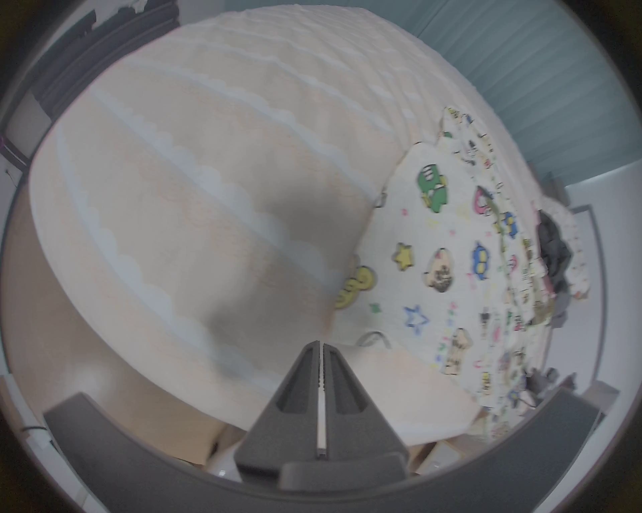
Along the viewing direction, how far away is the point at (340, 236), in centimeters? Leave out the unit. 11.8
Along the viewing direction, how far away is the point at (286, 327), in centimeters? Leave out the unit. 10.1
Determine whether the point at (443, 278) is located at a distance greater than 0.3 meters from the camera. no
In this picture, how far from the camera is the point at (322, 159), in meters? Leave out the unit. 0.122
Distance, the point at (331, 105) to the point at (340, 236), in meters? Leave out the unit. 0.134
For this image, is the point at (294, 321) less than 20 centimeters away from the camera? yes
